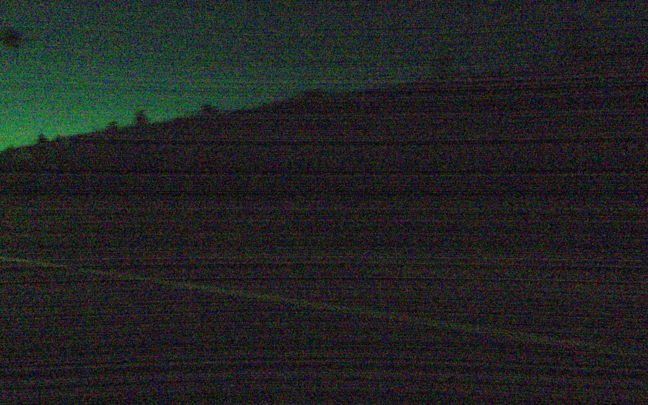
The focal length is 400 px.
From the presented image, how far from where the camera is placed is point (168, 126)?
5079cm

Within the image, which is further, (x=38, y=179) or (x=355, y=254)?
(x=38, y=179)

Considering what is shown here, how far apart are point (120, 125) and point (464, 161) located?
5741cm

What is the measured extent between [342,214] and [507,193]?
576 cm

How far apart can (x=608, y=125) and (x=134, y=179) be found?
2543 cm

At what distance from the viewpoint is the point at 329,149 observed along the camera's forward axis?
835 inches

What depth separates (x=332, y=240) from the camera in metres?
13.4

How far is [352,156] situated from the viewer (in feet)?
64.4

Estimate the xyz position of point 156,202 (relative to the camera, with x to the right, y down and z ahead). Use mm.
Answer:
(-9568, 6, 22785)

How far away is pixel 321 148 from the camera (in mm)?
21522

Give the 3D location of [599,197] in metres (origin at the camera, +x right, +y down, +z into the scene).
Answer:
(8.25, -0.13, 12.27)

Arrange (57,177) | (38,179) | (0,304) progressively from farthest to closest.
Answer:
(38,179)
(57,177)
(0,304)

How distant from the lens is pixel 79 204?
25736mm

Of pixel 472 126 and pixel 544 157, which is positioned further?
pixel 472 126

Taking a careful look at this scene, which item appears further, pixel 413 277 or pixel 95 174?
pixel 95 174

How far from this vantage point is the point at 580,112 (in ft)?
58.4

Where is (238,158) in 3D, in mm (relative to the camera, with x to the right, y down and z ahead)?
(-5275, -2630, 24760)

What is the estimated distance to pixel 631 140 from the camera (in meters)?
14.5

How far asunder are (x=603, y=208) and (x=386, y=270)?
718cm

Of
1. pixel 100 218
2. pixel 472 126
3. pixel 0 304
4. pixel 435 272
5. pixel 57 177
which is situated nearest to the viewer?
pixel 0 304

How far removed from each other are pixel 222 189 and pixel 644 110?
61.5ft

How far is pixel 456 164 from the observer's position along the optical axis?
16.2m

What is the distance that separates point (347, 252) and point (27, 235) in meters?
17.0
